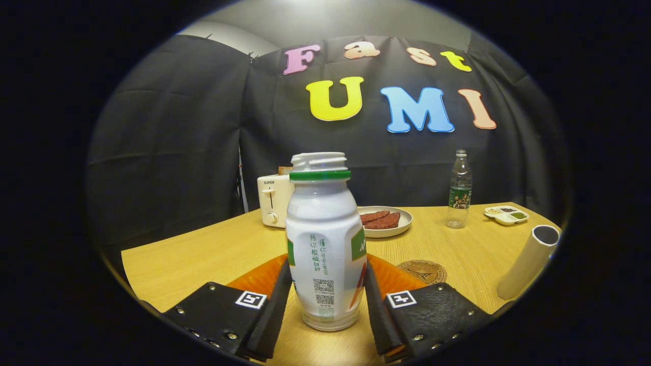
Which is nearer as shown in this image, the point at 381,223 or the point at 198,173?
the point at 381,223

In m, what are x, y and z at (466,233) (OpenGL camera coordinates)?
(0.296, -0.108, -0.260)

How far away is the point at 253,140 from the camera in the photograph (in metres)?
0.800

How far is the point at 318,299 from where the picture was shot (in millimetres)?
95

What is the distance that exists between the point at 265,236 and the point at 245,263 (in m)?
0.138

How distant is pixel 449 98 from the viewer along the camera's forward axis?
1.824 ft

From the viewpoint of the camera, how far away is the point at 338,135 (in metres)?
0.726

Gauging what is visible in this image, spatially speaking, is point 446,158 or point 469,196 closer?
point 469,196

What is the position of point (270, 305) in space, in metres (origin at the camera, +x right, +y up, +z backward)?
(-0.032, -0.070, -0.063)

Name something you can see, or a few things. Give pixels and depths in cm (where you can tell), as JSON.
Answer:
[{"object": "tall cream cup", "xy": [529, 262]}, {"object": "plate", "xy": [402, 226]}, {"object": "small divided dish", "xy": [507, 215]}, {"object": "white juice bottle", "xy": [323, 234], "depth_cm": 8.9}, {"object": "white toaster", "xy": [274, 201], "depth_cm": 39.1}, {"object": "round brown coaster", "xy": [423, 270], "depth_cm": 17.1}]

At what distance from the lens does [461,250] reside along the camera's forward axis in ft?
0.644

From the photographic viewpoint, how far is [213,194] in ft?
2.250

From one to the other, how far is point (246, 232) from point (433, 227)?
1.514 feet

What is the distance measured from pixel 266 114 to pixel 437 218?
3.080ft

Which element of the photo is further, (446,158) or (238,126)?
(238,126)

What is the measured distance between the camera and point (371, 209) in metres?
0.425

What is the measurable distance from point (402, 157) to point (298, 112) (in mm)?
565

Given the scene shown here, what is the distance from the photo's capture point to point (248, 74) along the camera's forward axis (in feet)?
2.538
